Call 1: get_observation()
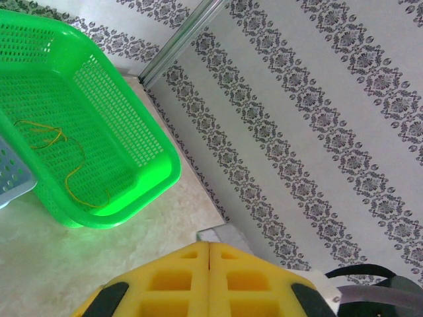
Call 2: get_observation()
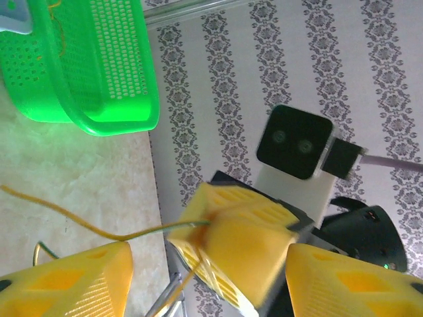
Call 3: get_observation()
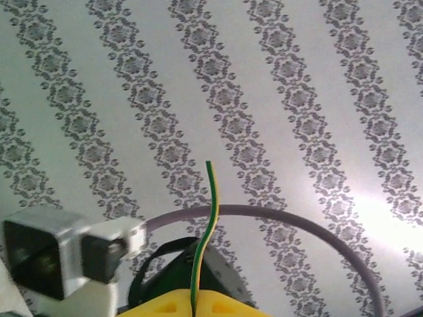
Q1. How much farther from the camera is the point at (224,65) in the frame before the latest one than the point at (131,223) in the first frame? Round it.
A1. 23cm

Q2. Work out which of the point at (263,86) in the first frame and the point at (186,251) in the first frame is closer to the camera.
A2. The point at (186,251) in the first frame

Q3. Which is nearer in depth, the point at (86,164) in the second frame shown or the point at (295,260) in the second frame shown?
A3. The point at (295,260) in the second frame shown

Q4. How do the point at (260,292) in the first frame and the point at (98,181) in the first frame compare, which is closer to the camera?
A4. The point at (260,292) in the first frame

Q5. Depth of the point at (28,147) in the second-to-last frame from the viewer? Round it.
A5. 31cm

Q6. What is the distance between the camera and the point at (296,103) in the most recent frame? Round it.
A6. 70cm

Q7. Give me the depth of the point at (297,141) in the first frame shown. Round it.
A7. 65cm

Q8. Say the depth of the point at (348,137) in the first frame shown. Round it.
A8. 59cm

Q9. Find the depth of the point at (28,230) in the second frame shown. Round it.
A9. 29cm

